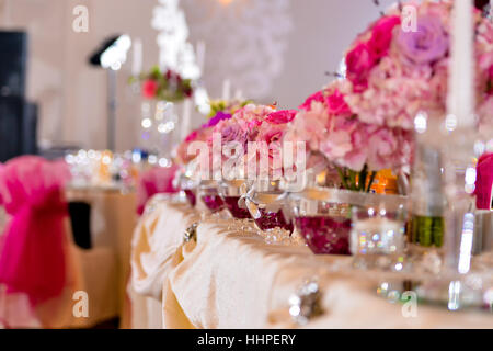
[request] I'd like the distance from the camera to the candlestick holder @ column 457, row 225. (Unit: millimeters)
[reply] 1229mm
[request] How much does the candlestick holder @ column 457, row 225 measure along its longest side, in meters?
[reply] 0.240m
